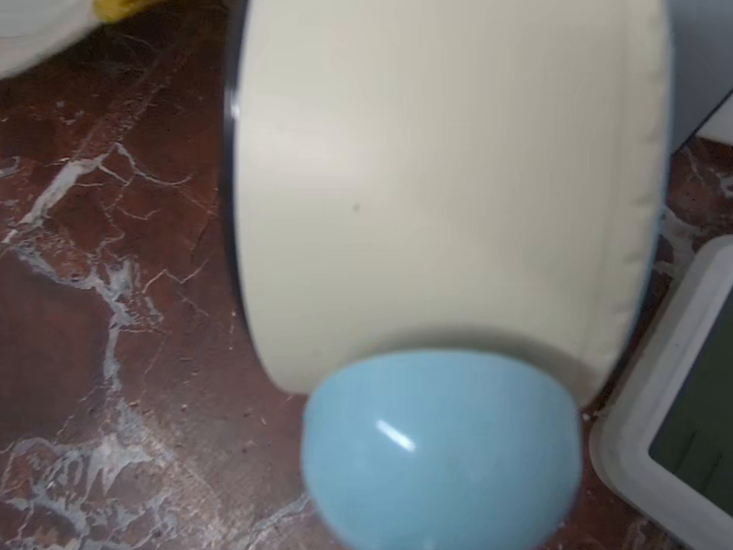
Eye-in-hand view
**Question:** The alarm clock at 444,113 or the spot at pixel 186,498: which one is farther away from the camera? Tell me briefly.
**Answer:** The spot at pixel 186,498 is more distant.

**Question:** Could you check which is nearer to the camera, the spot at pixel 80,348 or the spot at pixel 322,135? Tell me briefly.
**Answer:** The spot at pixel 322,135 is nearer.

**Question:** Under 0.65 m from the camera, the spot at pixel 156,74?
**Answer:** Yes.

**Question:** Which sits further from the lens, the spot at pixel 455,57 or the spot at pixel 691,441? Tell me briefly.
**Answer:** The spot at pixel 691,441 lies farther out.

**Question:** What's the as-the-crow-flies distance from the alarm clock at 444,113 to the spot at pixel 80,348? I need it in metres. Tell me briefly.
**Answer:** Roughly 0.222 m in a straight line.

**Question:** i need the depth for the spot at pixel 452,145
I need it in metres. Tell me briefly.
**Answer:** Around 0.058 m.

